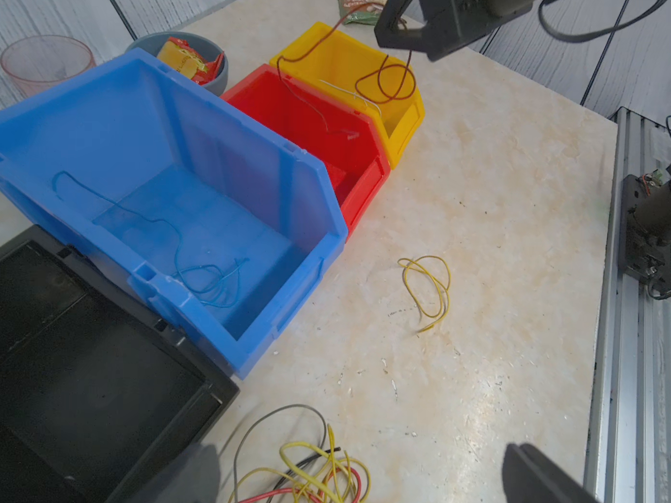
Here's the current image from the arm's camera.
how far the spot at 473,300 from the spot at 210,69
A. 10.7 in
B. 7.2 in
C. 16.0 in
C. 16.0 in

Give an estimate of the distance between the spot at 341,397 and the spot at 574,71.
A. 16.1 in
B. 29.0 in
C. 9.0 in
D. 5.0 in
B. 29.0 in

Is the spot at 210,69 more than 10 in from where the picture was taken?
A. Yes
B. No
A. Yes

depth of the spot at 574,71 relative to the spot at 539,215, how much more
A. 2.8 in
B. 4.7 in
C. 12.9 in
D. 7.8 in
D. 7.8 in

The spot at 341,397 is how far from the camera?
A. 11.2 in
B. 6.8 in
A. 11.2 in

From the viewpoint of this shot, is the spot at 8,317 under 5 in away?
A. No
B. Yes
A. No

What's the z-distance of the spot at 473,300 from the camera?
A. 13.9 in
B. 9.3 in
A. 13.9 in

